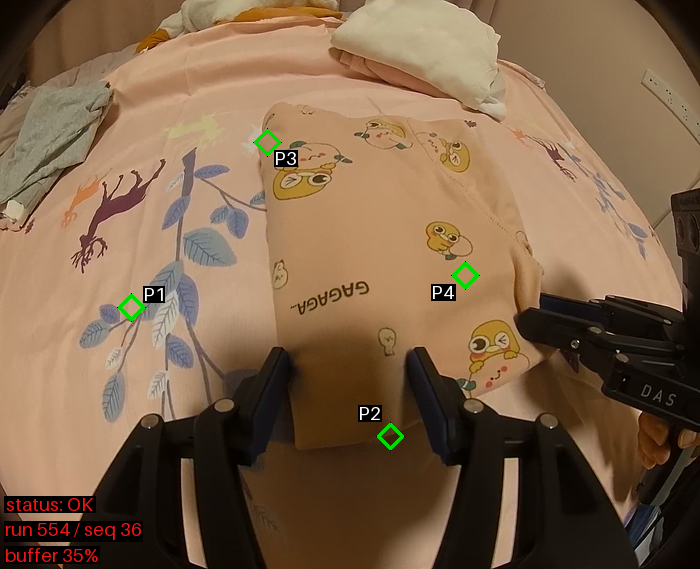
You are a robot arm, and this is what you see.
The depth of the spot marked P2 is 10.8 centimetres.
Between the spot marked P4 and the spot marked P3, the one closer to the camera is the spot marked P4.
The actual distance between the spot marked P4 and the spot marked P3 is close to 15.7 centimetres.
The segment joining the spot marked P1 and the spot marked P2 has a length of 16.2 centimetres.
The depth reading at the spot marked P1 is 12.2 centimetres.
